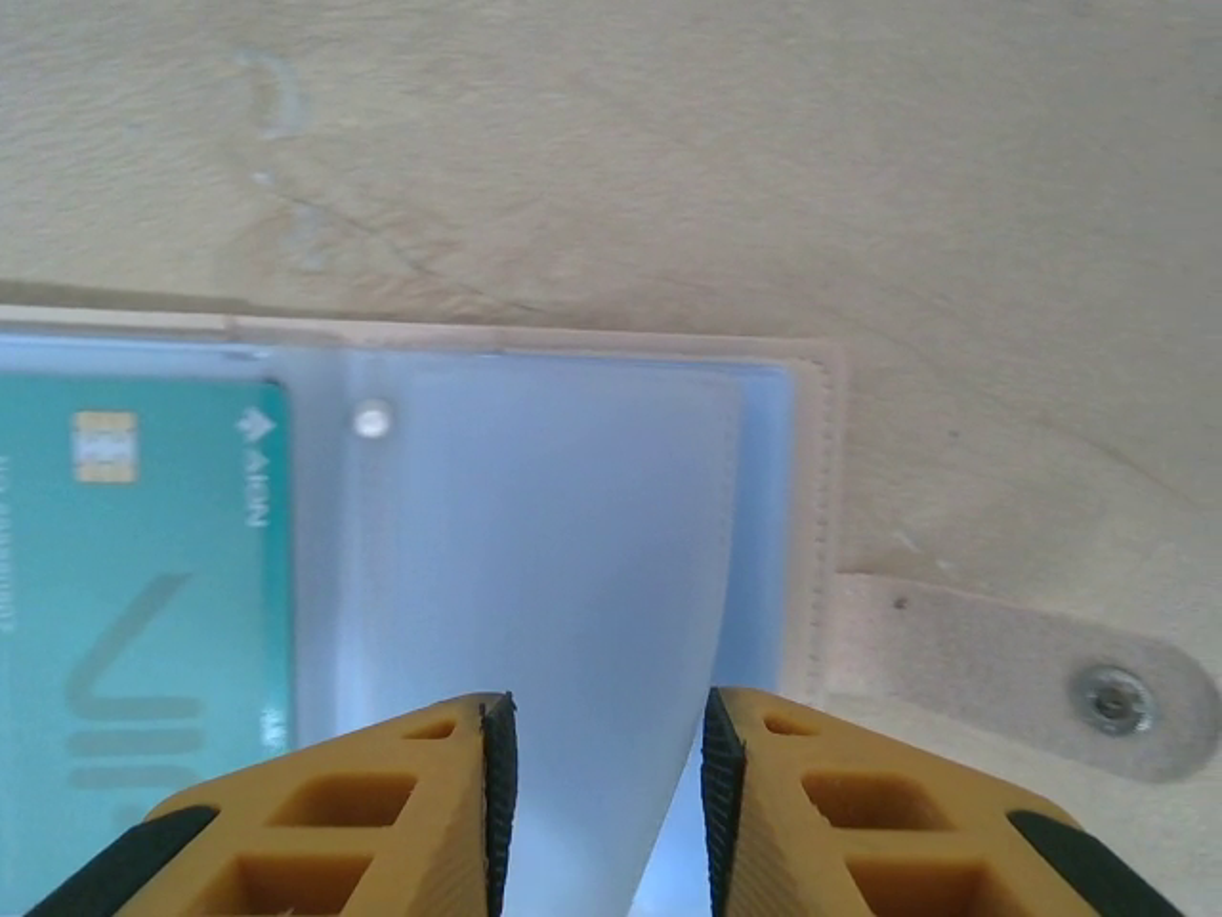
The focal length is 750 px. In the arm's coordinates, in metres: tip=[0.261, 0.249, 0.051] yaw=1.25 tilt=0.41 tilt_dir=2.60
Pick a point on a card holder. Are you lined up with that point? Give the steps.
Card holder: at (783, 411)
Going straight down, the gripper lands at: (592, 638)
Offset right in the image ≈ 0.034 m
Offset up in the image ≈ 0.039 m
Image right, in the arm's axes = (cos(yaw), sin(yaw)) = (cos(1.25), sin(1.25)) = (0.315, 0.949)
Image up, in the arm's axes = (-sin(yaw), cos(yaw)) = (-0.949, 0.315)
Move = offset right · image right + offset up · image up = 0.034 · (0.315, 0.949) + 0.039 · (-0.949, 0.315) = (-0.026, 0.045) m
Target = tip + move = (0.261, 0.249) + (-0.026, 0.045) = (0.235, 0.294) m
Length of the move = √((-0.026)² + 0.045²) = 0.052 m
Lined up (within 0.02 m)? 0.052 ≥ 0.02, so no
